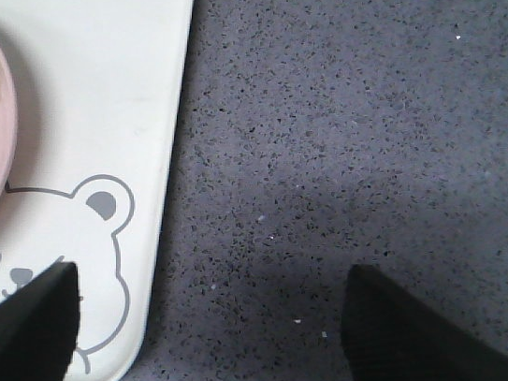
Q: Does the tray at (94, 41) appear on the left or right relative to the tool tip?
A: left
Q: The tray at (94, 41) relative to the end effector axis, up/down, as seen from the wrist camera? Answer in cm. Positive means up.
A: 4.9
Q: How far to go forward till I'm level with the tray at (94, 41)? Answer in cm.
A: 19.8
